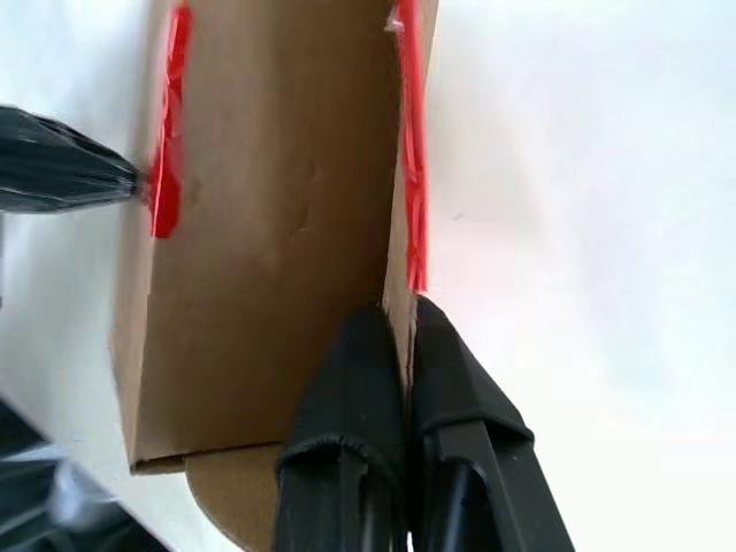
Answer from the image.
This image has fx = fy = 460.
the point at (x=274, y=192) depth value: 110 millimetres.
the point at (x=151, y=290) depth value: 99 millimetres.
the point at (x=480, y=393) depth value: 63 millimetres.
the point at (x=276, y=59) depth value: 108 millimetres.
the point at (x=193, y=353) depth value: 102 millimetres.
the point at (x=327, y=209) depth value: 114 millimetres.
